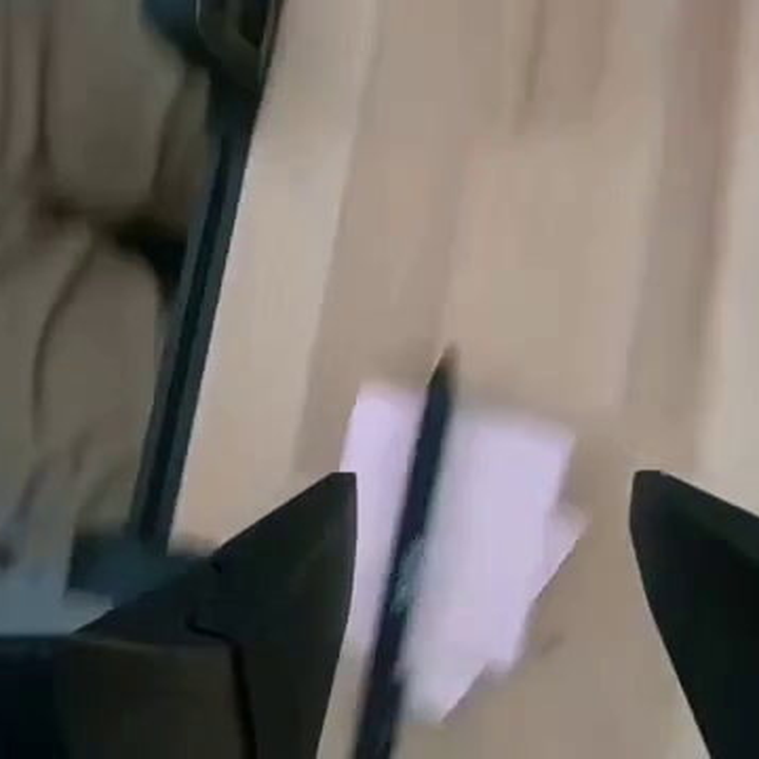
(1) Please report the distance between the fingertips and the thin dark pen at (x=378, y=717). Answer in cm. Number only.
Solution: 16.2
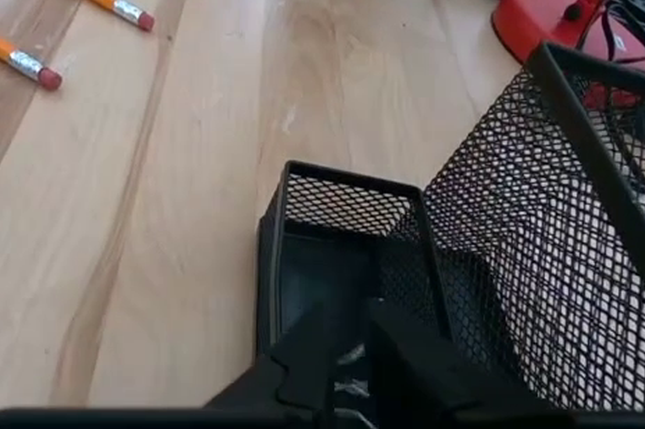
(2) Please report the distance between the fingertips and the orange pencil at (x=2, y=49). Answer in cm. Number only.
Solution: 18.0
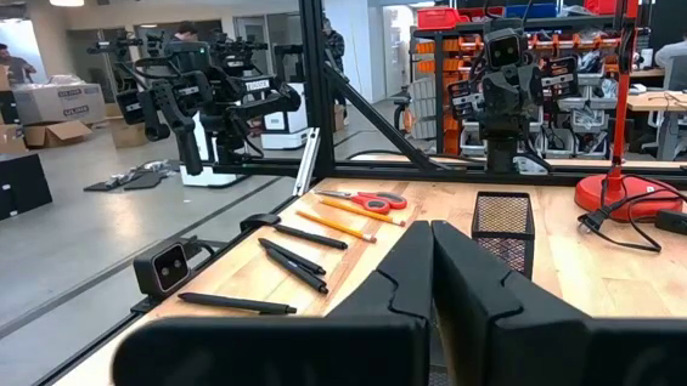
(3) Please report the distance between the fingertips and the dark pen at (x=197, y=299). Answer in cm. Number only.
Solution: 39.7
